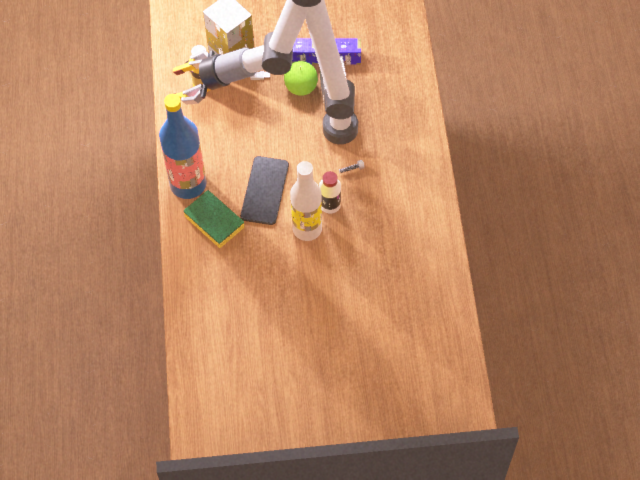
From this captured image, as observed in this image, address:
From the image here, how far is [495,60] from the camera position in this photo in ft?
12.912

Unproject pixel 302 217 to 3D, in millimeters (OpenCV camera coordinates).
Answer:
(-34, -44, 2619)

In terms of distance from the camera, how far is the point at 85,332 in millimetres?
3534

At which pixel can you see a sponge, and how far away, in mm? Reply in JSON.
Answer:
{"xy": [214, 218], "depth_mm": 2701}

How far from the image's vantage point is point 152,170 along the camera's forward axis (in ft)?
12.367

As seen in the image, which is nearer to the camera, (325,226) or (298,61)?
(325,226)

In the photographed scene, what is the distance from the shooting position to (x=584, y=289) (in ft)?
11.733

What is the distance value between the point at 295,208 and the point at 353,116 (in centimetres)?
30.3

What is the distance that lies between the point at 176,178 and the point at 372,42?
1.855 ft

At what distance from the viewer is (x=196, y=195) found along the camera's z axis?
2749 mm

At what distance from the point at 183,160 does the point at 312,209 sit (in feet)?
0.890

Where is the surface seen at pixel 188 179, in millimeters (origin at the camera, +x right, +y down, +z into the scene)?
(-263, -121, 2686)

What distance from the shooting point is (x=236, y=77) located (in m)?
2.602

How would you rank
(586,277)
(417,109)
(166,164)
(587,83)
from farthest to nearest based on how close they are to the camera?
1. (587,83)
2. (586,277)
3. (417,109)
4. (166,164)

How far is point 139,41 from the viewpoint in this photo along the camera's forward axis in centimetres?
398.4

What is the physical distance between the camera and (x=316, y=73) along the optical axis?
9.319 feet

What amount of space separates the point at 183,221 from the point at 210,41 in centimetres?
40.0

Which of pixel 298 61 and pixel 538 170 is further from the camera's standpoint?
pixel 538 170
